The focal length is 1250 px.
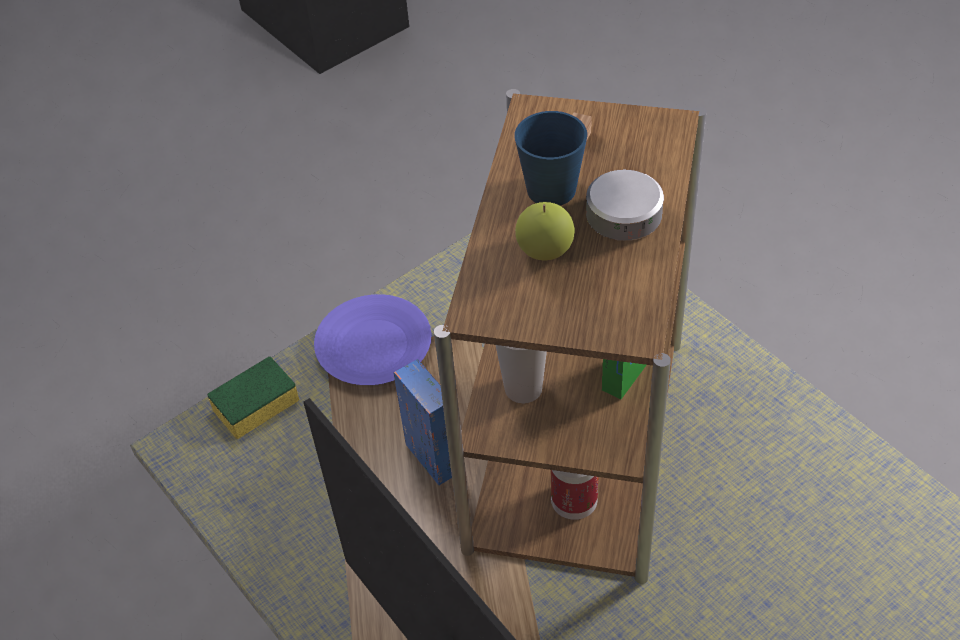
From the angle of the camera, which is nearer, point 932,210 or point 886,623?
point 886,623

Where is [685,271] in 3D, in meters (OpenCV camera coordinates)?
(0.283, -0.067, 1.719)

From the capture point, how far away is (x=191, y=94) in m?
3.31

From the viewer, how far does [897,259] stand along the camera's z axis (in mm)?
2797

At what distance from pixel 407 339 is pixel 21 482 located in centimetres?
108.3

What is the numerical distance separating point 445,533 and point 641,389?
0.35 m

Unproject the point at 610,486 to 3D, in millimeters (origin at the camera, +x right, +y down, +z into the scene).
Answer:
(177, 226, 1691)

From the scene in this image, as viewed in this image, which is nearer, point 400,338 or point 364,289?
point 400,338

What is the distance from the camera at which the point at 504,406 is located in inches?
59.59

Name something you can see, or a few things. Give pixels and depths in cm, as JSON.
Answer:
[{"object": "cup", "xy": [551, 142], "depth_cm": 142.3}, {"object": "box", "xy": [423, 419], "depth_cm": 162.4}]

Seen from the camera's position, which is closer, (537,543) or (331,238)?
(537,543)

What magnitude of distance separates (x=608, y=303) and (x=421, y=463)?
52.1cm

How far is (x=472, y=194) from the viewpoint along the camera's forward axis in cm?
300.4

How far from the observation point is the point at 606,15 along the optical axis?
343.5 centimetres

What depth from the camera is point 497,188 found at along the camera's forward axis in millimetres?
1443

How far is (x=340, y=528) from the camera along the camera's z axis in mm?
1466

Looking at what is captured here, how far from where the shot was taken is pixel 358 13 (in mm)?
3291

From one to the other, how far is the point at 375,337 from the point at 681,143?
621 mm
